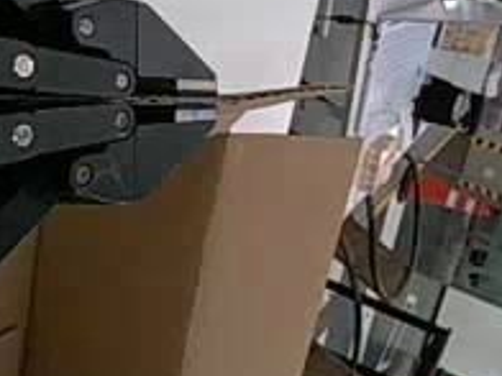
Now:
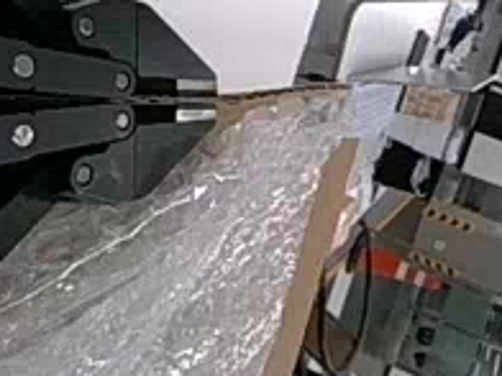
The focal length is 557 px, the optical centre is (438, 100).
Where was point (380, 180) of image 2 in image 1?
[421, 116]
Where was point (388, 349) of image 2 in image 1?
[442, 271]
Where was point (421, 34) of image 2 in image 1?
out of view
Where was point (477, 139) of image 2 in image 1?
out of view
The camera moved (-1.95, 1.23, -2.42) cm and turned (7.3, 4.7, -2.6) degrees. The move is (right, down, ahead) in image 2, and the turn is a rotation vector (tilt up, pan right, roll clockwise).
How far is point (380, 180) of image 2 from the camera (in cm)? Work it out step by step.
Same point in image 1: (421, 116)
Lens distortion: small
Corrected for the turn = (421, 116) rotated by (-7.3, -4.7, 2.6) degrees = (372, 186)
Disparity in x = 372 - 380 = -8 px, too small to triangulate
Depth by eye ~ 151.8 cm
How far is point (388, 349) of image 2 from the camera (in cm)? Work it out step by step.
Same point in image 1: (442, 271)
Lens distortion: small
Corrected for the turn = (442, 271) rotated by (-7.3, -4.7, 2.6) degrees = (385, 352)
Disparity in x = 385 - 388 = -3 px, too small to triangulate
Depth by eye ~ 1050.4 cm
